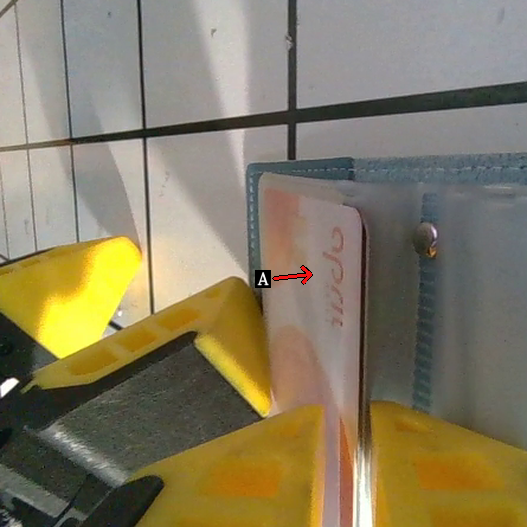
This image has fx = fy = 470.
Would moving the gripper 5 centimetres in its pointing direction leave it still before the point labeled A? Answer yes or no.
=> no
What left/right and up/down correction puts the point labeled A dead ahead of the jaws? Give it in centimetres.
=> left by 0.7 centimetres / up by 2.2 centimetres
